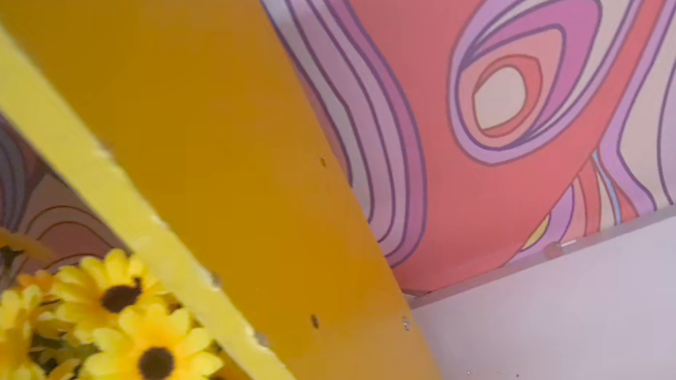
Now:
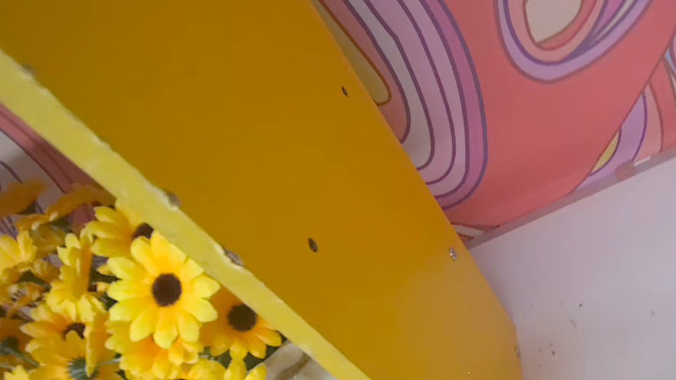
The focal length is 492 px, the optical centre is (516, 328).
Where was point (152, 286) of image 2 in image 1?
[138, 360]
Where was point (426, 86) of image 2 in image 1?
[372, 155]
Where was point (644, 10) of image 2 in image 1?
[578, 115]
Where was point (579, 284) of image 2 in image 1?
[514, 355]
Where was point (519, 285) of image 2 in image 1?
[453, 353]
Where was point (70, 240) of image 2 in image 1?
[10, 297]
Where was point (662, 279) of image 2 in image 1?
[593, 354]
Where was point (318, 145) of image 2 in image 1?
[310, 219]
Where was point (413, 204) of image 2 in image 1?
[376, 274]
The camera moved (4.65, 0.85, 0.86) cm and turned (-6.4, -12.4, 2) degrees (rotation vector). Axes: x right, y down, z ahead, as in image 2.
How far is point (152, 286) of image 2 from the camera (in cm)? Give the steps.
Match in image 1: (138, 360)
Lens distortion: small
Without the rotation = (138, 360) rotated by (6.4, 12.4, -2) degrees = (286, 314)
Parallax in x = 286 - 152 = 134 px
Pixels from centre = 286 - 516 = -230 px
Depth = (focal length * move right - pixels from centre * move ahead) / parallax = (492 * 4.65 - (-230) * 0.86) / 134 = (2287.8 - (-197.8)) / 134 = 2485.6 / 134 = 18.5 cm
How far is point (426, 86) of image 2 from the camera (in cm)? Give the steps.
Match in image 1: (372, 155)
Lens distortion: small, but non-square pixels can throw off triangulation
Depth ~ 51.3 cm
